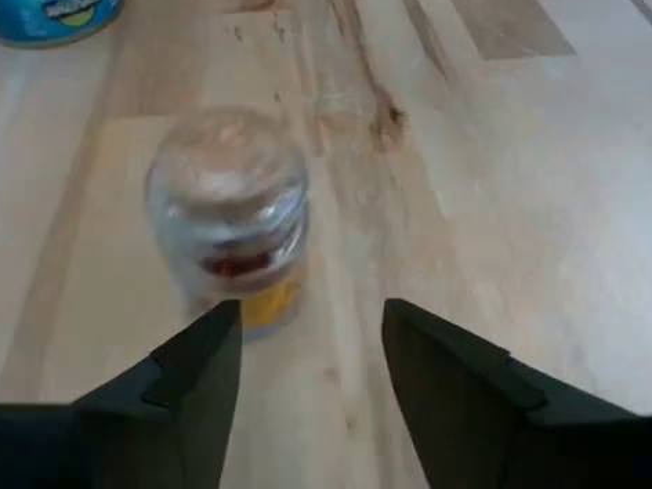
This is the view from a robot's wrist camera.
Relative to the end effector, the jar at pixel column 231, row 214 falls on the left.
